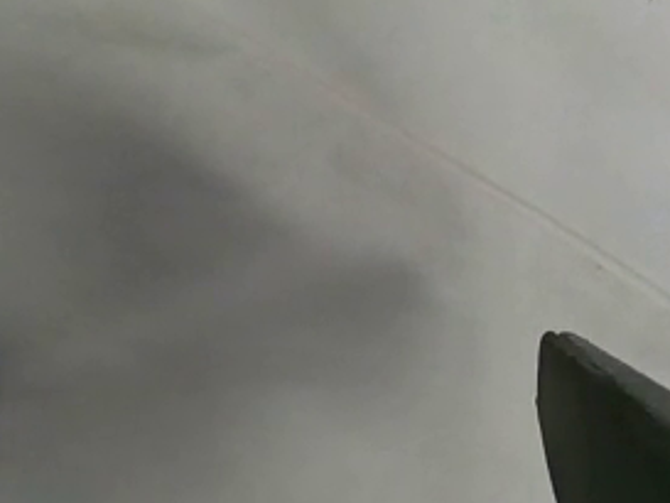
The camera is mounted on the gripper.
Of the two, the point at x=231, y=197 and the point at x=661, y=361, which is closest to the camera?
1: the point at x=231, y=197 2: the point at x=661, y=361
1: the point at x=231, y=197
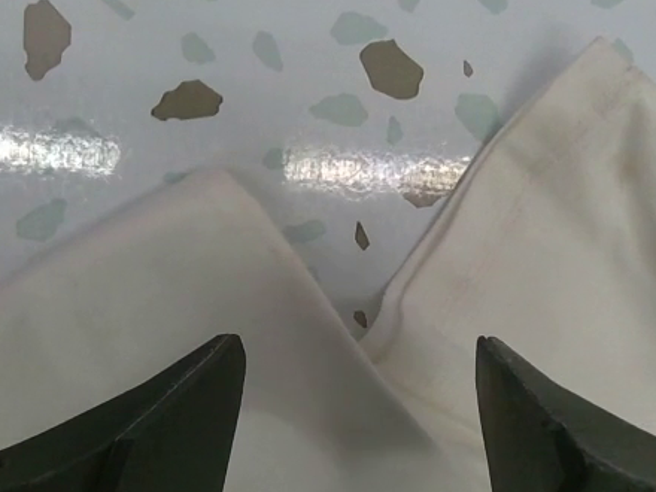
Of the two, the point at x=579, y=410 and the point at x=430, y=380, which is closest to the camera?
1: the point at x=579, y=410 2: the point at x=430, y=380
1: the point at x=579, y=410
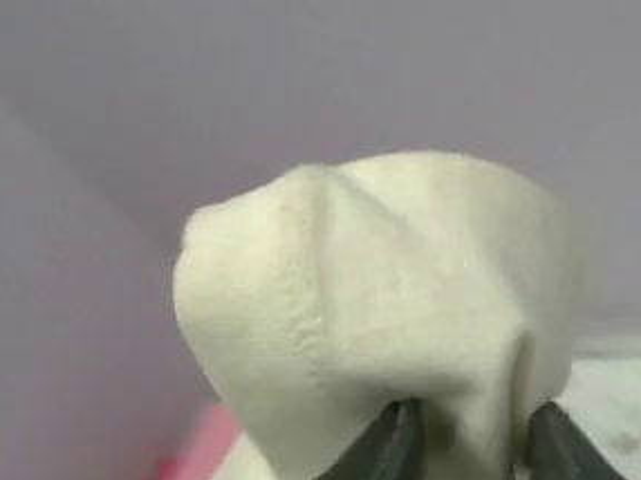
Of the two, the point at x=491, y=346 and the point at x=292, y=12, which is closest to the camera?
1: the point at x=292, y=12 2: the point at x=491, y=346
2: the point at x=491, y=346
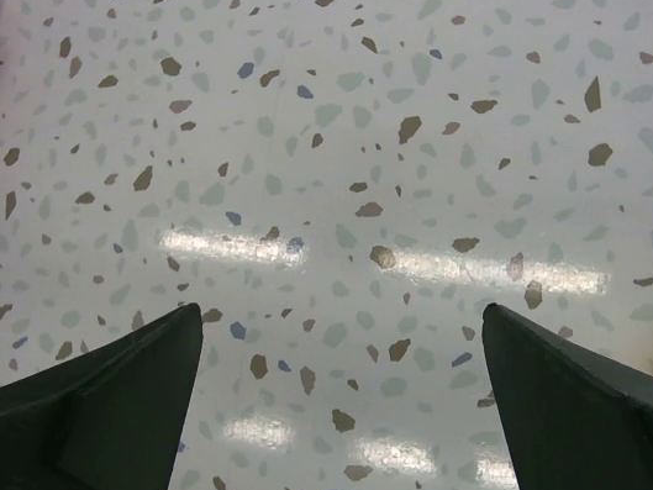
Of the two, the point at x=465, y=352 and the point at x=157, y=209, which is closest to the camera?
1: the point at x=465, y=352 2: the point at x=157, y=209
1: the point at x=465, y=352
